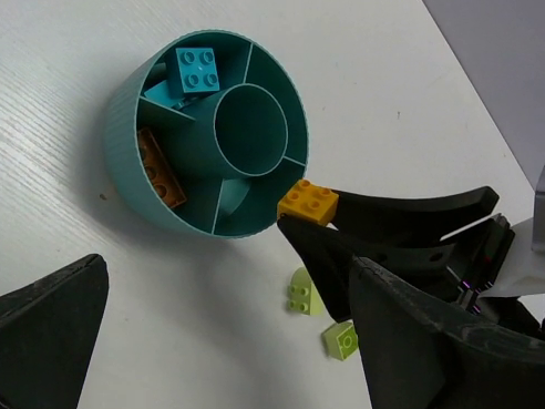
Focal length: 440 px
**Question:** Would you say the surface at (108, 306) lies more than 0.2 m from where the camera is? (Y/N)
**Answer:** Y

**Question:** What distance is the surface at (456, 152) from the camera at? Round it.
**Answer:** around 0.68 m

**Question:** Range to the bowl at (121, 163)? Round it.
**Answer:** around 0.30 m

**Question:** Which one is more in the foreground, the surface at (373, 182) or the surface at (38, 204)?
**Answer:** the surface at (38, 204)

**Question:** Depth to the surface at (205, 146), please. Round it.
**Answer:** around 0.29 m

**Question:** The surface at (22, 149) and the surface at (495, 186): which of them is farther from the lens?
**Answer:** the surface at (495, 186)

